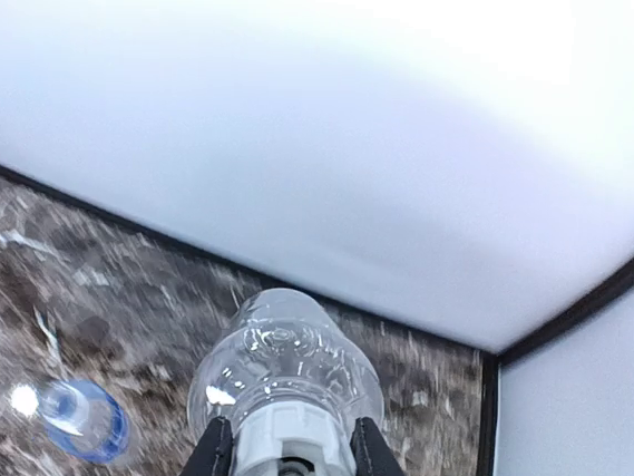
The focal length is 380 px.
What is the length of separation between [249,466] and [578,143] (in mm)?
389

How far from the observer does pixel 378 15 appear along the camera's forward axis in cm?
27.4

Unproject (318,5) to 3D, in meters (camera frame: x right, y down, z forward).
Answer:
(0.004, -0.193, 0.277)

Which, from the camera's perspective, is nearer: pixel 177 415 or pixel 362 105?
pixel 362 105

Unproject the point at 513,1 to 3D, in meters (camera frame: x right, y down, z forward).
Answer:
(0.159, -0.186, 0.237)

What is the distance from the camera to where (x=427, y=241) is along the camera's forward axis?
450 millimetres

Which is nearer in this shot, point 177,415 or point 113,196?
point 177,415

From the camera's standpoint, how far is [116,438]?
0.790 feet

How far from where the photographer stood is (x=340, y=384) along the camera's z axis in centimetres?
11.9

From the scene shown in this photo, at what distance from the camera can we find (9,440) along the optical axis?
0.959ft

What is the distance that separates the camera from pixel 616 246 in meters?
0.385

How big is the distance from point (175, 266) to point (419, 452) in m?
0.415

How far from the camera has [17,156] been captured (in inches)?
19.28

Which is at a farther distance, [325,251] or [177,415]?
[325,251]

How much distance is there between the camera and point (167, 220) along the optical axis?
0.525 m

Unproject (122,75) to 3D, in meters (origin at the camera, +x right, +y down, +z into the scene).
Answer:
(-0.212, -0.181, 0.357)

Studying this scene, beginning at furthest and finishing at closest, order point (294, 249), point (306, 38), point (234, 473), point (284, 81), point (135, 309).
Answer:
1. point (294, 249)
2. point (135, 309)
3. point (284, 81)
4. point (306, 38)
5. point (234, 473)

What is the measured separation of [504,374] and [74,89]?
782 mm

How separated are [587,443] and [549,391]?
0.118 m

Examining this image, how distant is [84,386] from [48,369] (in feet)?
0.677

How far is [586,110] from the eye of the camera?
0.931 ft

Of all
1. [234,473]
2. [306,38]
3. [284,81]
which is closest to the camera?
[234,473]

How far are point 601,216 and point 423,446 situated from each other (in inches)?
14.29
